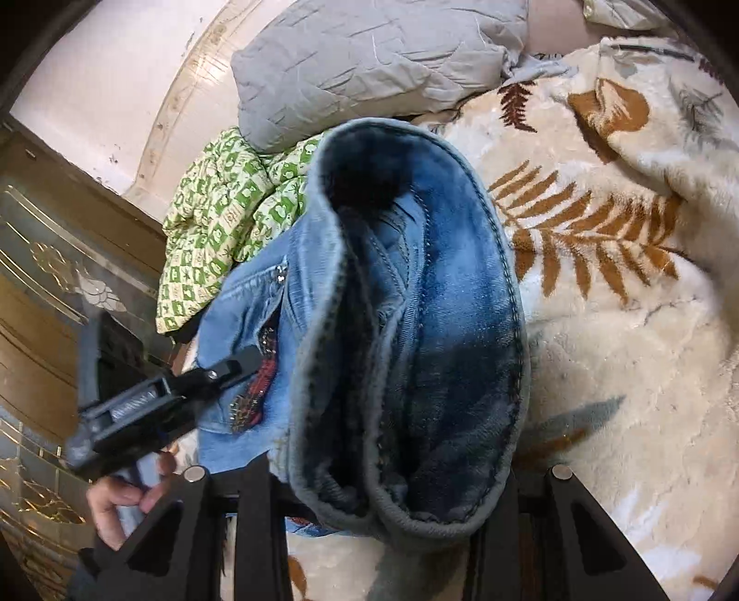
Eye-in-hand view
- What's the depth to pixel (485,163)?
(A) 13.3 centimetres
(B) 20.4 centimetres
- (B) 20.4 centimetres
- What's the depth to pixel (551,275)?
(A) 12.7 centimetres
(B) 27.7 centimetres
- (A) 12.7 centimetres
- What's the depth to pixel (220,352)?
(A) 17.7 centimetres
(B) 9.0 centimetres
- (A) 17.7 centimetres
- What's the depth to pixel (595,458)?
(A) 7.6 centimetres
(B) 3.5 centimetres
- (A) 7.6 centimetres
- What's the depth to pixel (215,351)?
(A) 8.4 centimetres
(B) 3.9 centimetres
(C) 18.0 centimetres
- (C) 18.0 centimetres
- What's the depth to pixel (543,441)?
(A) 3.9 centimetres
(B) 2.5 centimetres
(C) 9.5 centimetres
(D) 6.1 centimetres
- (C) 9.5 centimetres
